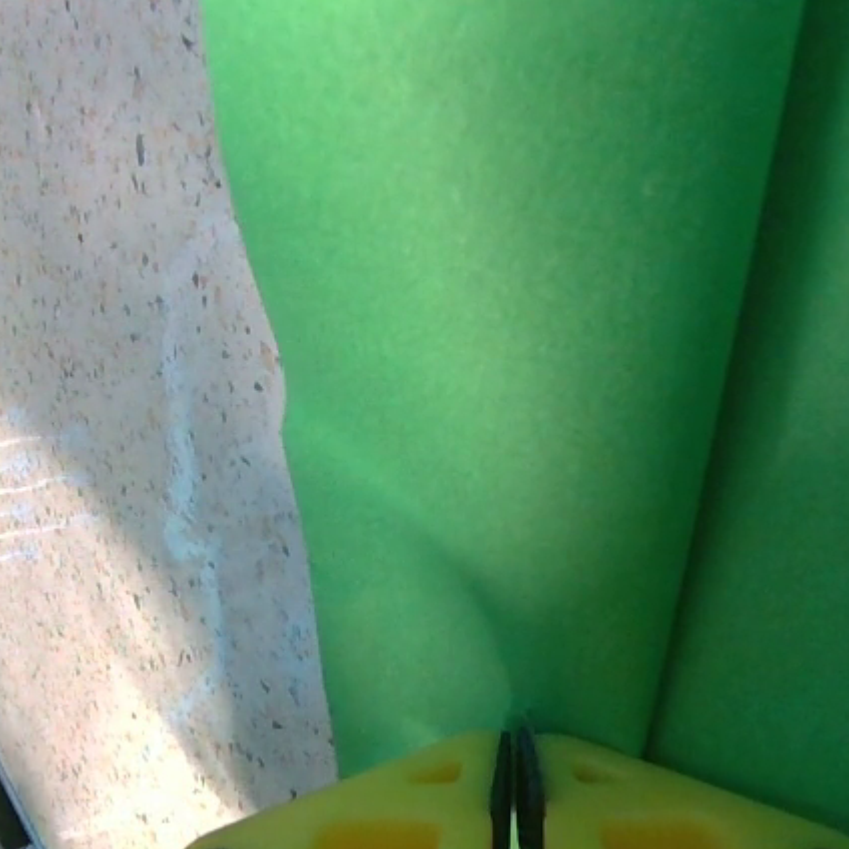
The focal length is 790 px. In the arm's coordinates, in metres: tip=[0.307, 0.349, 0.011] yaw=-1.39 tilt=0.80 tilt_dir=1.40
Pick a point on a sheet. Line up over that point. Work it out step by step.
Sheet: pixel (523, 291)
Going straight down, the gripper lands at: (541, 755)
Gap right in the picture ≈ 0.000 m
Gap up in the picture ≈ 0.055 m
Picture right, in the arm's axes = (cos(yaw), sin(yaw)) = (cos(-1.39), sin(-1.39)) = (0.180, -0.984)
Picture up, in the arm's axes = (-sin(yaw), cos(yaw)) = (0.984, 0.180)
Move = gap right × picture right + gap up × picture up = 0.000 × (0.180, -0.984) + 0.055 × (0.984, 0.180) = (0.054, 0.010) m
New position = tip + move = (0.307, 0.349) + (0.054, 0.010) = (0.361, 0.359) m
Distance to move = √(0.054² + 0.010²) = 0.055 m
Lined up already (within 0.02 m)? 0.055 ≥ 0.02, so no
